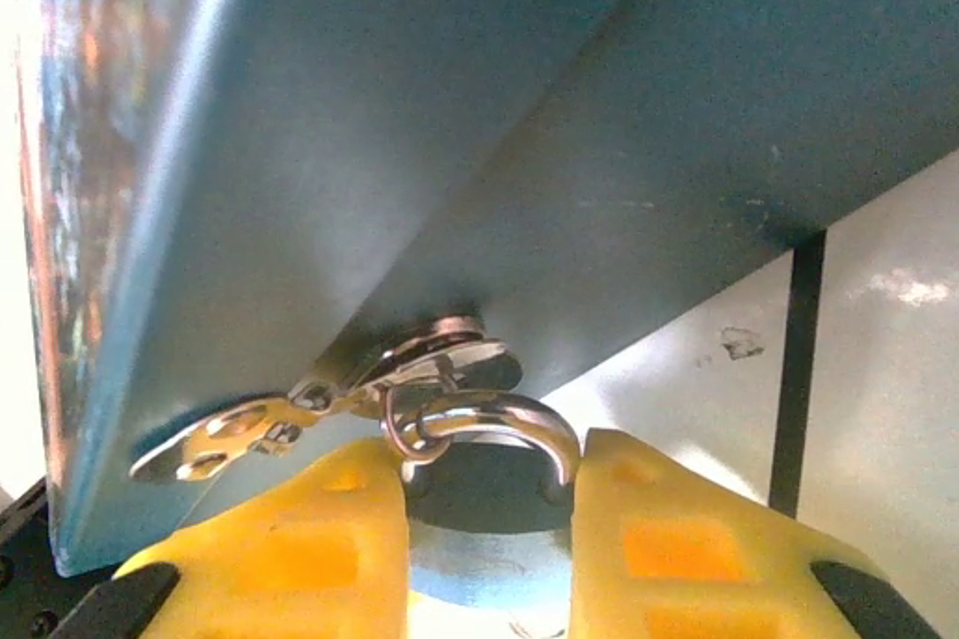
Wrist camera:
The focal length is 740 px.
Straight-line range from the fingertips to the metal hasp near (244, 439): 3.1 cm.
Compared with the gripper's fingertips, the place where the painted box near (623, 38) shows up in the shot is higher.
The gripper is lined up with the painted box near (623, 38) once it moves 0.7 cm right and 6.2 cm up.
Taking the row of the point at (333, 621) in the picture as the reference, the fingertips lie above it.
